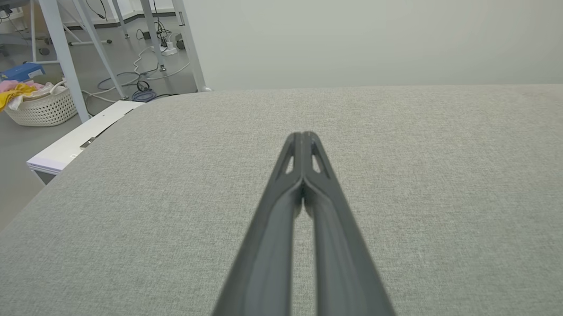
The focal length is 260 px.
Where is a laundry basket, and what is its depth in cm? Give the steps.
Pixel: (45, 111)
Opposite edges: (36, 98), (48, 126)
Span in the image = sqrt((48 - 36)**2 + (126 - 98)**2) = 30 px
Physical span ~ 13.3 cm
Distance from the camera = focal length * physical span / span in the image = 260 * 13.3 / 30 = 115.3 cm
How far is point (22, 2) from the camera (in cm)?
186.2
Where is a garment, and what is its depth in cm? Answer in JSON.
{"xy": [3, 100], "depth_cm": 100.5}
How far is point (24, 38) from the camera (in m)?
2.04
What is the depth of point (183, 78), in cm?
149.7
